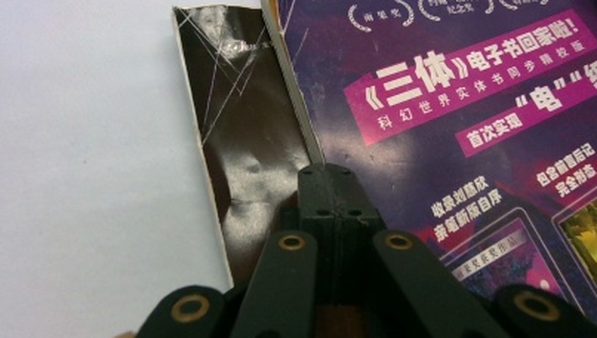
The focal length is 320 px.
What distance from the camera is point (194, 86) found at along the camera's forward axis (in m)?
0.121

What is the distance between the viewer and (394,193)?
99mm

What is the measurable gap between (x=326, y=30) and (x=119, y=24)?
0.090 meters

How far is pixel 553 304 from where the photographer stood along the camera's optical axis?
2.05 inches

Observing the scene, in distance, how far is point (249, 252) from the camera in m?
0.108

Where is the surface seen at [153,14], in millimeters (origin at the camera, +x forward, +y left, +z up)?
(141, 64, 69)

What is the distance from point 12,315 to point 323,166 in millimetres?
105

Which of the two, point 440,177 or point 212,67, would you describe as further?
point 212,67

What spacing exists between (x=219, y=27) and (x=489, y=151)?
11.3cm

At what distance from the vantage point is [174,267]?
0.107m

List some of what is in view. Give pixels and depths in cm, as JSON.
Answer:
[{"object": "purple book", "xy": [461, 101], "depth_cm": 11.8}, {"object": "dark cover", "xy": [239, 123], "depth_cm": 12.2}]

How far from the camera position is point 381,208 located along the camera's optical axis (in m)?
0.097

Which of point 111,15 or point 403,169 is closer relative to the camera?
point 403,169

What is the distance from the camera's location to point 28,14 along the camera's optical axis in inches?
5.23

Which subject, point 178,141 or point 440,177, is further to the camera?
point 178,141

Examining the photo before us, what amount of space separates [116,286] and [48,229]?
0.031 meters

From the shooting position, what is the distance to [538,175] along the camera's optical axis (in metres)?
0.110

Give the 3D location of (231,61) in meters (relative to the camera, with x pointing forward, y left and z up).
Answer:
(0.129, 0.027, 0.043)
